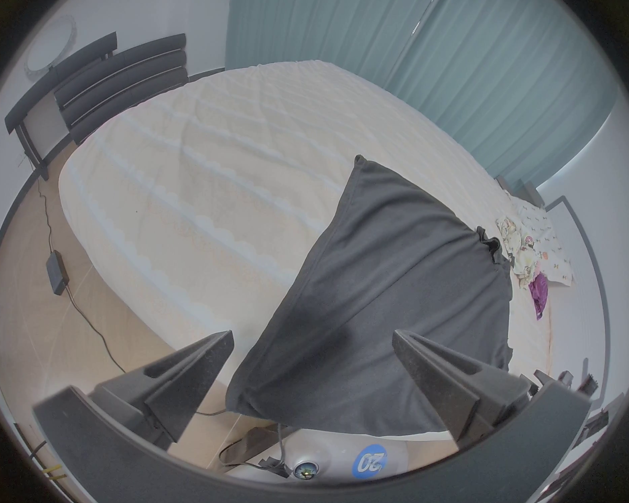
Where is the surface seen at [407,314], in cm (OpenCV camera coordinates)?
(11.9, 8.1, 19.9)

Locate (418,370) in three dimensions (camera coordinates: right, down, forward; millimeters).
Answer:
(47, 54, 62)

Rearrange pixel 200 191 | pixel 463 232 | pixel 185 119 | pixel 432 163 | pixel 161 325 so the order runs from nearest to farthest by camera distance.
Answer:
pixel 161 325
pixel 200 191
pixel 185 119
pixel 463 232
pixel 432 163

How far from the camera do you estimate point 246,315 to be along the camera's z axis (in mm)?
154

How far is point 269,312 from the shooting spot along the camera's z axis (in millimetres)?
161

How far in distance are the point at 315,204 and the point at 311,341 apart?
0.166 meters

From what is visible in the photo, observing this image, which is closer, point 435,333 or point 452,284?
point 435,333

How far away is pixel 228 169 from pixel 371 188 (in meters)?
0.219

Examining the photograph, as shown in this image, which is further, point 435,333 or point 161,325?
point 435,333

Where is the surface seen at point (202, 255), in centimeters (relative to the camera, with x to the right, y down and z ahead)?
(-11.6, 0.4, 16.1)

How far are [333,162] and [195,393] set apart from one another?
0.318 meters

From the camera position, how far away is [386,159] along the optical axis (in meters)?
0.337

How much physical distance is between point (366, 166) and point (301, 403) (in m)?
0.350

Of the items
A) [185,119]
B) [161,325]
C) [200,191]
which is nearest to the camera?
[161,325]

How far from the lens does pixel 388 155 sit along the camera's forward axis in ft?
1.150

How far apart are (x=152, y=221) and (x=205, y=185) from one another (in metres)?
0.078

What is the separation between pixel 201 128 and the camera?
0.229 metres

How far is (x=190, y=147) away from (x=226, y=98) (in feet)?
0.661

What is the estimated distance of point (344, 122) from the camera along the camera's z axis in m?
0.361

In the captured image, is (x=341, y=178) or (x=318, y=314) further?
(x=341, y=178)

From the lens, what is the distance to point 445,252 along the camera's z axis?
274mm

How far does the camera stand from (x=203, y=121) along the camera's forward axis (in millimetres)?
239

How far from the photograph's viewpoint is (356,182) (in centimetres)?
26.6
